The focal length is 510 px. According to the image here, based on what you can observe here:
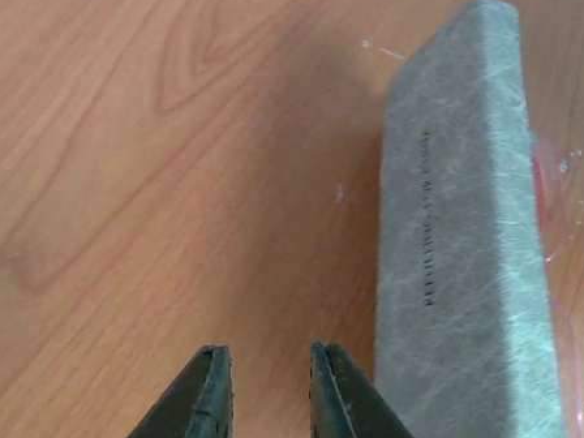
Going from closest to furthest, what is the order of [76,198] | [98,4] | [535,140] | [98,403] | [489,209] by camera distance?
[489,209] < [98,403] < [76,198] < [98,4] < [535,140]

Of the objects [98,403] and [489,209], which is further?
[98,403]

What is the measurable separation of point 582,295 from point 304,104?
162 mm

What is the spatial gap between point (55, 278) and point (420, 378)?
0.132 meters

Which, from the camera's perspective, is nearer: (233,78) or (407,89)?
(407,89)

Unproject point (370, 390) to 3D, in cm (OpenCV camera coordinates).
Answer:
(1.1, 2.4, 7.5)

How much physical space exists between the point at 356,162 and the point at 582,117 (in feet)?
0.493

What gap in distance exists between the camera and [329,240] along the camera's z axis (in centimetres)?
22.4

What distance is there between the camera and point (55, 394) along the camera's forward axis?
17.3 centimetres

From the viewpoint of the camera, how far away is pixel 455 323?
15.1cm

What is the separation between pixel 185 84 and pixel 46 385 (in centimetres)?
13.6

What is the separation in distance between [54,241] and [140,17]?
0.376 ft

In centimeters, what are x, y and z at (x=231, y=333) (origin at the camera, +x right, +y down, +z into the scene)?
(-2.4, 4.4, 19.8)

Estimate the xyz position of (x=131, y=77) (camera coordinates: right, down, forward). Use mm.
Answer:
(-72, -63, 221)

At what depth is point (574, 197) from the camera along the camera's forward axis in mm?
274

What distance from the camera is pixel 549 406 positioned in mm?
132

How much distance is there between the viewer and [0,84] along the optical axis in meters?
0.203

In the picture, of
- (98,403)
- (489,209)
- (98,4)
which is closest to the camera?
(489,209)

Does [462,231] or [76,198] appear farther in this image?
[76,198]

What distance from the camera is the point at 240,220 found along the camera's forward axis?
21.4cm

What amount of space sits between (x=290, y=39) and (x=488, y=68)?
0.385 ft

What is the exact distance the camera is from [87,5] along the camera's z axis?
0.227 meters

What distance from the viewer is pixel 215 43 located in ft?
0.790
